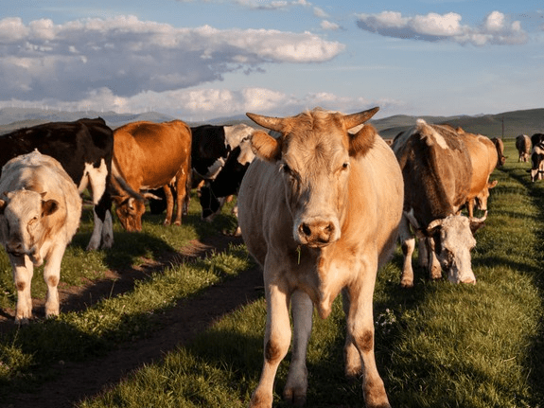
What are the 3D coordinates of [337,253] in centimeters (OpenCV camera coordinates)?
(55, 42, 529)

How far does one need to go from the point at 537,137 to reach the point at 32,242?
115ft

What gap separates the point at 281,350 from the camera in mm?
5397

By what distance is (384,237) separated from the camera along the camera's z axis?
21.7 ft

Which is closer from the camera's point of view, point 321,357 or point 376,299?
point 321,357

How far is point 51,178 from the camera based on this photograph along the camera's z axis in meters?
9.48

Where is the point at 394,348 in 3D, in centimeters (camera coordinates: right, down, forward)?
(131, 154, 664)

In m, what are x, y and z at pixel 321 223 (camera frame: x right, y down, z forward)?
(0.35, 0.14, 4.50)

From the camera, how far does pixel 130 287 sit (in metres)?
11.4

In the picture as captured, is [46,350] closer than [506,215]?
Yes

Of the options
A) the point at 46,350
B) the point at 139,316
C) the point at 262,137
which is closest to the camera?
the point at 262,137

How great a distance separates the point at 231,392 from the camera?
5.82m

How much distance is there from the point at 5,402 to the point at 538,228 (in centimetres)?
1303

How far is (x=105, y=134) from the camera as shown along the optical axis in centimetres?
1412

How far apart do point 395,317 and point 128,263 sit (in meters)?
6.90

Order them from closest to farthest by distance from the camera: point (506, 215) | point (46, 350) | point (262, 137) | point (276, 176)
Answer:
point (262, 137) → point (276, 176) → point (46, 350) → point (506, 215)

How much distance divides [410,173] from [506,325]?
367 cm

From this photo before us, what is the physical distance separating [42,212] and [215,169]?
1219cm

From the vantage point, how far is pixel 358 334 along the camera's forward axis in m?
5.43

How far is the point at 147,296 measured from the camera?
32.1 ft

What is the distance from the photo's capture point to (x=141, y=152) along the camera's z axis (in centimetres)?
1661

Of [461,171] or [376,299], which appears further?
[461,171]

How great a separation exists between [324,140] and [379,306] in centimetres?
437
